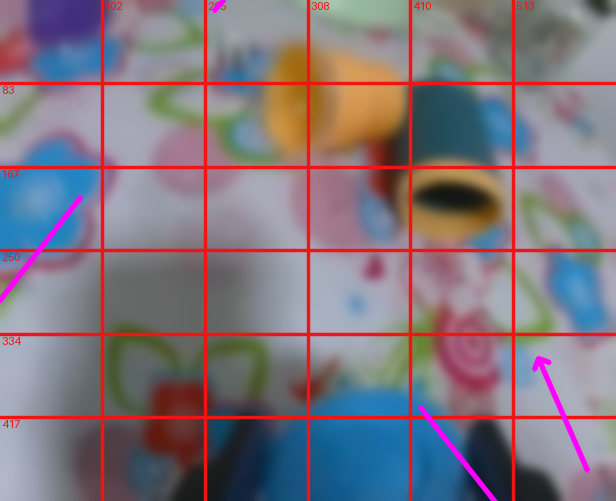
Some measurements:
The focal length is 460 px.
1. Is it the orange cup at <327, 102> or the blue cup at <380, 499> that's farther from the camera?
orange cup
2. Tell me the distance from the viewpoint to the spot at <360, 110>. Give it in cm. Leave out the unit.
25.3
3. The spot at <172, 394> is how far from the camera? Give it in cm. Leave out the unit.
19.3
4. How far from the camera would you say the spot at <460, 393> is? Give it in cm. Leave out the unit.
23.6
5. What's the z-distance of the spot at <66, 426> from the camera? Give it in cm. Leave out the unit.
17.1
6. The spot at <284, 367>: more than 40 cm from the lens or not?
no
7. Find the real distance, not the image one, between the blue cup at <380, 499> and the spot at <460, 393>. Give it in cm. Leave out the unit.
16.2
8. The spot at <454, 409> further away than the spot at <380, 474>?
yes
